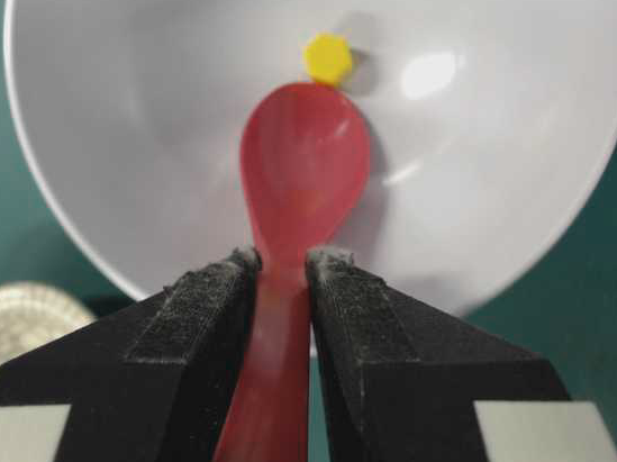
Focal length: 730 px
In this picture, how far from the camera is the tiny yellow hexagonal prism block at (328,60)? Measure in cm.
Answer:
About 21.0 centimeters.
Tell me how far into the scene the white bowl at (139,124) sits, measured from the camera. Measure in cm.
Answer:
21.2 centimeters from the camera.
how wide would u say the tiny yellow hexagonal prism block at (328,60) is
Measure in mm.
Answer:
That'd be about 15 millimeters.
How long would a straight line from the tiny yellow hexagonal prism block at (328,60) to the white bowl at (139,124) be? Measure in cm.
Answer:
About 5.8 centimeters.
